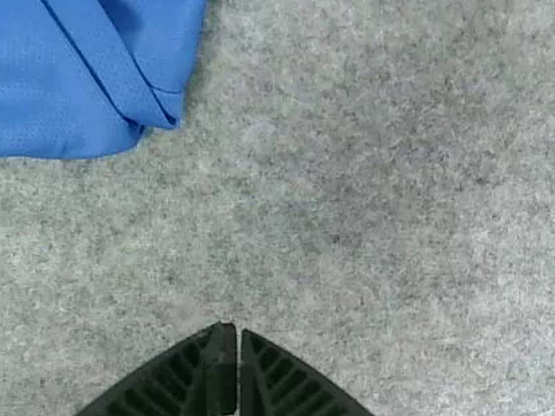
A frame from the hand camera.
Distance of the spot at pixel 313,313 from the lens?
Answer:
~209 millimeters
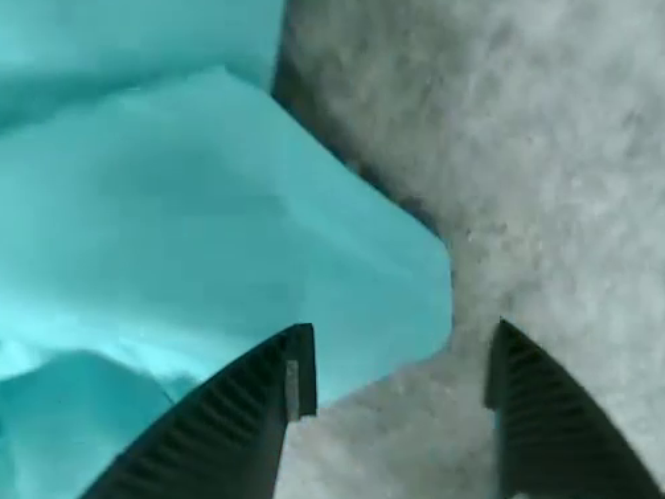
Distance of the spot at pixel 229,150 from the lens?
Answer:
~131 millimeters
